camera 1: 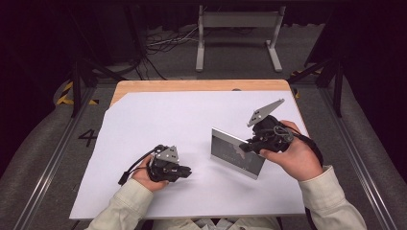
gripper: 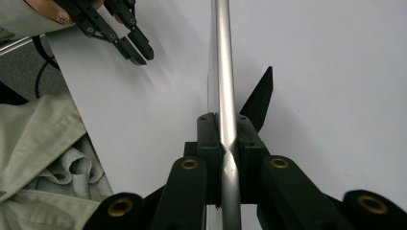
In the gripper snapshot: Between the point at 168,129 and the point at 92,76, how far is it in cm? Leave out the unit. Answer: 13.9
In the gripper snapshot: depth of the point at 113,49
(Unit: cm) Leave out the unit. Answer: 31.0
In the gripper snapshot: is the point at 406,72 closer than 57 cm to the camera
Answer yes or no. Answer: Yes
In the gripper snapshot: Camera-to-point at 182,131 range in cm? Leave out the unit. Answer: 27.2
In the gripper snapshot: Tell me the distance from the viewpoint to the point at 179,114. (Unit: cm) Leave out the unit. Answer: 27.8
